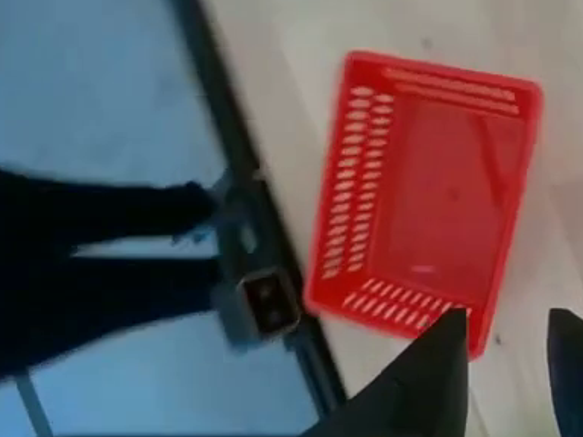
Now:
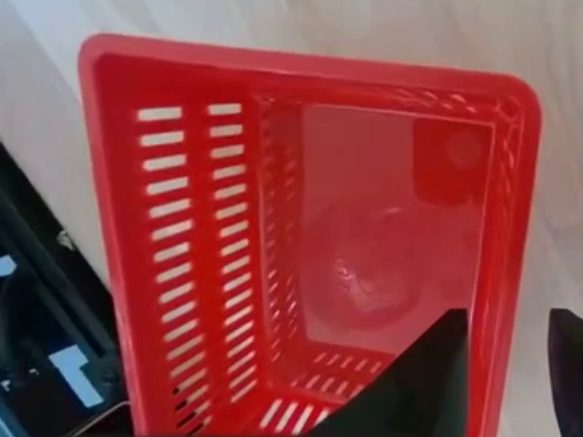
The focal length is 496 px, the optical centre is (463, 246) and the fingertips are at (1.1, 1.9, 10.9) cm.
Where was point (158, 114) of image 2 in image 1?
[360, 97]
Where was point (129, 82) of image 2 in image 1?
[354, 72]
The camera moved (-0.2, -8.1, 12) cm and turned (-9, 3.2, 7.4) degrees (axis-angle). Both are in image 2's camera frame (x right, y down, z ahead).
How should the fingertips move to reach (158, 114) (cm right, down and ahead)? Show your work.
Same point in image 1: (360, 97)
Lens distortion: small
Without the rotation = (360, 97) rotated by (9, -3.2, -7.4) degrees = (298, 22)
Disparity in x = 298 - 158 = 140 px
Pixels from centre = 298 - 463 = -165 px
Depth = (focal length × move right - pixels from centre × move ahead) / disparity = (496 × (-0.2) - (-165) × 12) / 140 = (-99.2 - (-1980)) / 140 = 1880.8 / 140 = 13.4 cm
Right of the camera = (x - centre x) × depth / focal length = (158 - 463) × 13.4 / 496 = -8.2 cm
Down from the camera = (y - centre y) × depth / focal length = (114 - 246) × 13.4 / 496 = -3.6 cm
Offset = (right, down, depth) - fingertips = (-8.2, -3.6, 13.4) - (1.1, 1.9, 10.9) = (-9.3, -5.5, 2.5) cm
Between the fingers? no
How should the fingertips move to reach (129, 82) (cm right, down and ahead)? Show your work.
Same point in image 1: (354, 72)
Lens distortion: small
Without the rotation = (354, 72) rotated by (9, -3.2, -7.4) degrees = (287, -6)
Disparity in x = 287 - 129 = 158 px
Pixels from centre = 287 - 463 = -176 px
Depth = (focal length × move right - pixels from centre × move ahead) / disparity = (496 × (-0.2) - (-176) × 12) / 158 = (-99.2 - (-2112)) / 158 = 2012.8 / 158 = 12.7 cm
Right of the camera = (x - centre x) × depth / focal length = (129 - 463) × 12.7 / 496 = -8.6 cm
Down from the camera = (y - centre y) × depth / focal length = (82 - 246) × 12.7 / 496 = -4.2 cm
Offset = (right, down, depth) - fingertips = (-8.6, -4.2, 12.7) - (1.1, 1.9, 10.9) = (-9.7, -6.1, 1.8) cm
Between the fingers? no
